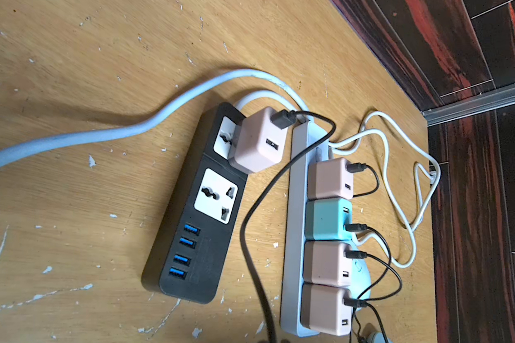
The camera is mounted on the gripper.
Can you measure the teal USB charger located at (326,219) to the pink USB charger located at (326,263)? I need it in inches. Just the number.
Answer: 1.6
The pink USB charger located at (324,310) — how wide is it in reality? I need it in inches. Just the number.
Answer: 1.9
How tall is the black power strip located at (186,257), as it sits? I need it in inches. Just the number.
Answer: 1.3
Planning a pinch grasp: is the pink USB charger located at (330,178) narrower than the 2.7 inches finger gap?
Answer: Yes.
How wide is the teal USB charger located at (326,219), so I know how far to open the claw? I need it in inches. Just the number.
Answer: 1.9
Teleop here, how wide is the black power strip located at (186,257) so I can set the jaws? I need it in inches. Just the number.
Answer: 2.1
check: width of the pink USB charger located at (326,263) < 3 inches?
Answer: Yes.
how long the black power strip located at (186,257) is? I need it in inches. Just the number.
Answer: 6.1
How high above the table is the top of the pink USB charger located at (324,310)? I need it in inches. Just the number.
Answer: 2.9
